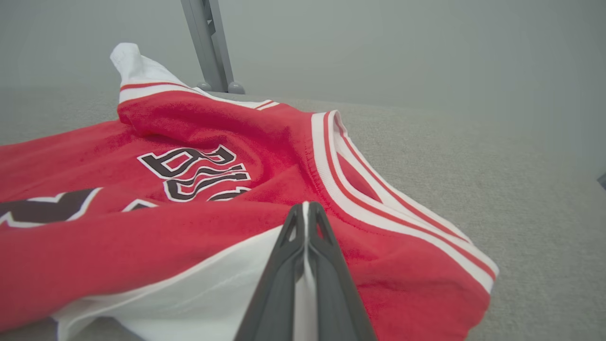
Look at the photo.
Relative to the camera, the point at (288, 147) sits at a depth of 0.162 m.
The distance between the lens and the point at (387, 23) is 0.415 m.
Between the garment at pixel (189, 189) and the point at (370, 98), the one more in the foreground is the garment at pixel (189, 189).
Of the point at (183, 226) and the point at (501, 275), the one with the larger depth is the point at (501, 275).
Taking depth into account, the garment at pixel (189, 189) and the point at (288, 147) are 0.068 m apart.
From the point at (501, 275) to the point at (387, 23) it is 0.434 m.
